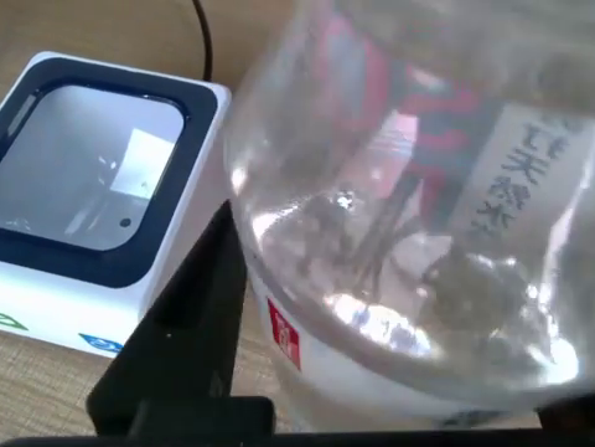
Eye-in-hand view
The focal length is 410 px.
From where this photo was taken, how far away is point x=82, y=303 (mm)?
128
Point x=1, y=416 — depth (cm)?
16.4
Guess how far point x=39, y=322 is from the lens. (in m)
0.149
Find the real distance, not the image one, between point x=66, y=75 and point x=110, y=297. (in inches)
3.7
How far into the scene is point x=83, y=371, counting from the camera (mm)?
171
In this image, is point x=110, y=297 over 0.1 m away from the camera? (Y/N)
Y
